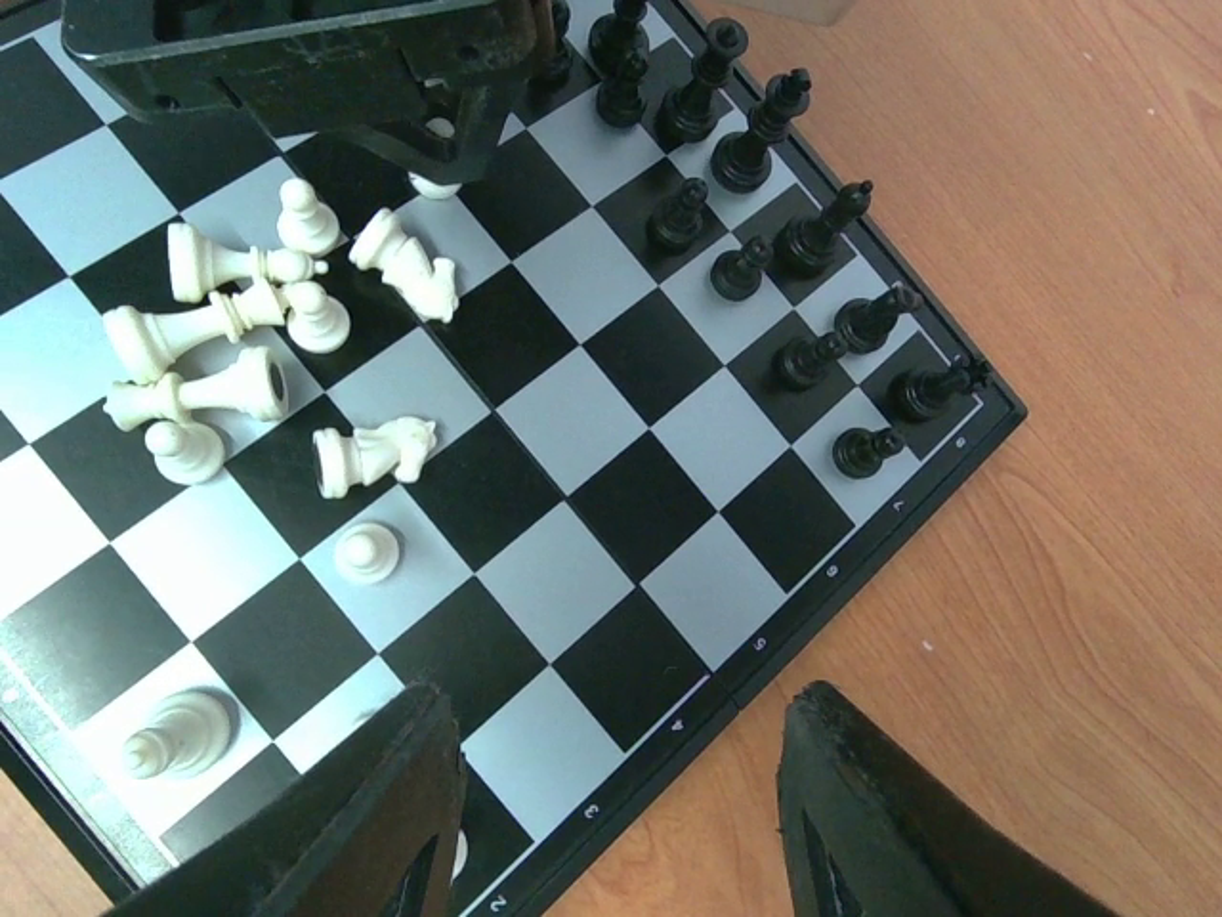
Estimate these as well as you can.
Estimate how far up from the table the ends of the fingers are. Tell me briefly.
I'd estimate 12.5 centimetres.
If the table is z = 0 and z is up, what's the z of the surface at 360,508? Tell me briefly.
Its height is 1.7 centimetres.
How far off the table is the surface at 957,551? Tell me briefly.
It's 0.0 centimetres up.
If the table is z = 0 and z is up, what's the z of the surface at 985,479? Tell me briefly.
Its height is 0.0 centimetres.
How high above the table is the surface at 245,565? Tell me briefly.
It's 1.7 centimetres up.
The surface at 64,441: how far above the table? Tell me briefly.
Its height is 1.7 centimetres.
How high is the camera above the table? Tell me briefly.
It's 22.3 centimetres up.
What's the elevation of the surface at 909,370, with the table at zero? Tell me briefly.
It's 1.8 centimetres up.
